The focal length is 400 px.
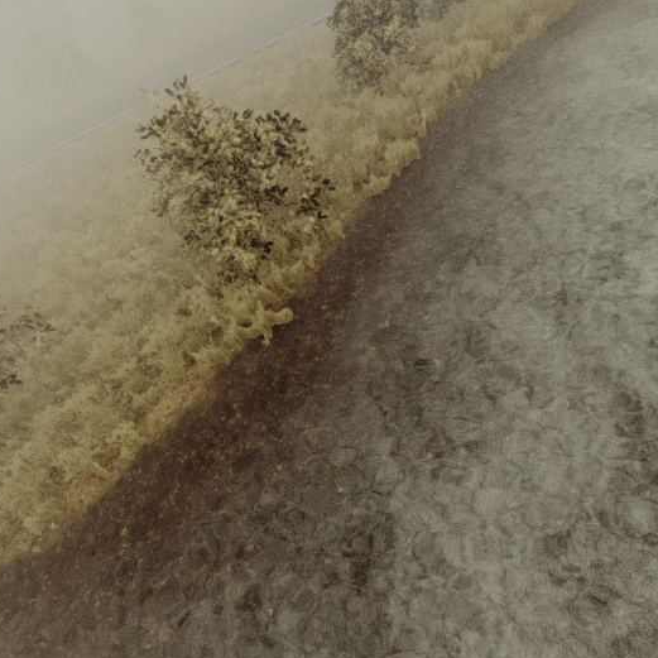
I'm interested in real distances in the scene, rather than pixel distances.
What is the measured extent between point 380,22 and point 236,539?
8886mm

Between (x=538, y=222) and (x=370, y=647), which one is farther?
(x=538, y=222)

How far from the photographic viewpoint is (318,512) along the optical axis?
397 centimetres

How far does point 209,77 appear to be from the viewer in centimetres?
1563

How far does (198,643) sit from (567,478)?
139 inches

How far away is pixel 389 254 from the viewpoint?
5.88 m

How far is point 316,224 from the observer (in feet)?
22.9

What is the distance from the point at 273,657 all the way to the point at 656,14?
38.4 feet

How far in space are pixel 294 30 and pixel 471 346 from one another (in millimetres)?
15849

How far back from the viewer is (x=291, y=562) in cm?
379

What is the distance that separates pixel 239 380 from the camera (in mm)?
5400

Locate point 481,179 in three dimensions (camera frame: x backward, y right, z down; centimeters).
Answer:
(-619, 240, -234)

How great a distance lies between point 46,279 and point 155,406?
509cm

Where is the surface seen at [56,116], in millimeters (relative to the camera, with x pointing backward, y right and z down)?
(-22278, -14723, -11512)

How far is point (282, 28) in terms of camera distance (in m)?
16.1

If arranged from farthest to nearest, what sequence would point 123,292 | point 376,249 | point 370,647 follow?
point 123,292, point 376,249, point 370,647

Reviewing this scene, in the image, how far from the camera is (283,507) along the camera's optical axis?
4.13 metres

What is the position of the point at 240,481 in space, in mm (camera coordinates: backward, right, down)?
(-4485, -953, 1662)

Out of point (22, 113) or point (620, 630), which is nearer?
point (620, 630)

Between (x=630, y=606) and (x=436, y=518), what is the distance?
1.43 m

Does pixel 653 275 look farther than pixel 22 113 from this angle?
No

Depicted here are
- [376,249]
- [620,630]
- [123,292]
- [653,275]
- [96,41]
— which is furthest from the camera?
[96,41]

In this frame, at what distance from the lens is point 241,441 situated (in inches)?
189
